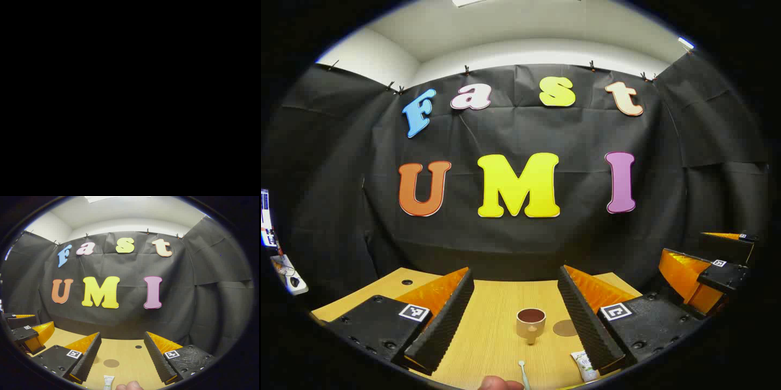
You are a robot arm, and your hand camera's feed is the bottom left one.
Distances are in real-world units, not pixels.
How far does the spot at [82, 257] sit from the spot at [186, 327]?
139.3 cm

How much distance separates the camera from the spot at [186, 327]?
67.4 cm

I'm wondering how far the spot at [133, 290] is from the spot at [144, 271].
22.8 cm

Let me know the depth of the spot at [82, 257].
78.0 cm

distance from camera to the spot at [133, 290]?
74.0 cm

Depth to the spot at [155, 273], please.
75.9 cm

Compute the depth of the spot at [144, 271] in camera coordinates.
77.3 cm

